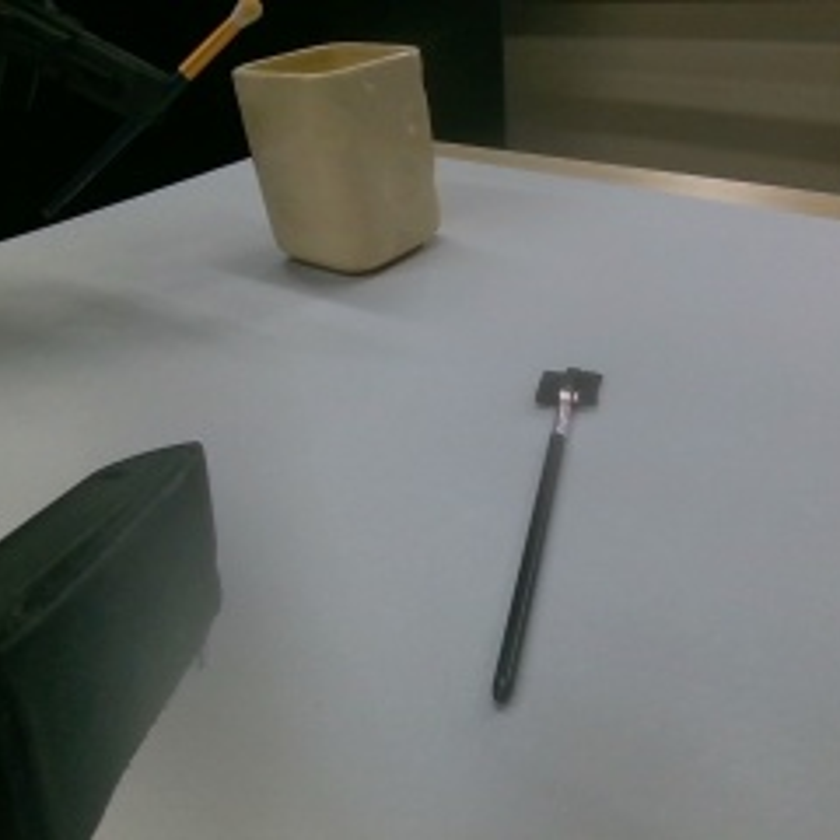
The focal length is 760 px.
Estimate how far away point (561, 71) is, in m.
1.691
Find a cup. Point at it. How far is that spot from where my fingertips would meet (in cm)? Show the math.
Where the fingertips would meet: at (570, 463), depth ≈ 11.2 cm
Cup: at (334, 103), depth ≈ 38.1 cm
Ahead = object depth - fingertip depth = 38.1 - 11.2 = 26.9 cm
Right of the fingertips ≈ -9.7 cm
Down from the fingertips ≈ -16.5 cm
Distance = √(ahead² + right² + down²) = √(26.9² + (-9.7)² + (-16.5)²) = 33.0 cm
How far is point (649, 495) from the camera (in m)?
0.261
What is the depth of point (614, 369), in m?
0.330
